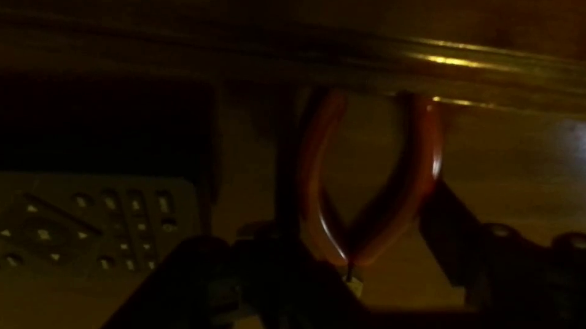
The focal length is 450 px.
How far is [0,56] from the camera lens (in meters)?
0.134

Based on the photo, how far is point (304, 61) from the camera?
13.8cm

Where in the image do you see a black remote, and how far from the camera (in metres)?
(45,228), 0.142 metres

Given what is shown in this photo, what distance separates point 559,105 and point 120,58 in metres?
0.143

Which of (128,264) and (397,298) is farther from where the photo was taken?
(397,298)

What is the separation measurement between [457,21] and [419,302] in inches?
5.86

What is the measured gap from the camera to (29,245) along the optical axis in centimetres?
14.8

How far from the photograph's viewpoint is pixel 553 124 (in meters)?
0.157

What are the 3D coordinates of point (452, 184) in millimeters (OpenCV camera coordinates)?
(61, 8, 174)

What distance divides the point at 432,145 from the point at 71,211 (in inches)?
4.63

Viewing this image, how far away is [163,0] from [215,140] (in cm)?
5.0

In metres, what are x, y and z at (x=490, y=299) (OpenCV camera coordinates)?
(0.040, 0.028, 0.094)

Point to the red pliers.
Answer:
(430,155)

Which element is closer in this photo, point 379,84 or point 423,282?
point 379,84

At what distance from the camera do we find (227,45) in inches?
5.29

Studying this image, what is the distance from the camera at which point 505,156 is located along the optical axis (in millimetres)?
166

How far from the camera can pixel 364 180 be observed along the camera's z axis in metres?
0.172

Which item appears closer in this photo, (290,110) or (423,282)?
(290,110)

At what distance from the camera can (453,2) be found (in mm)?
129
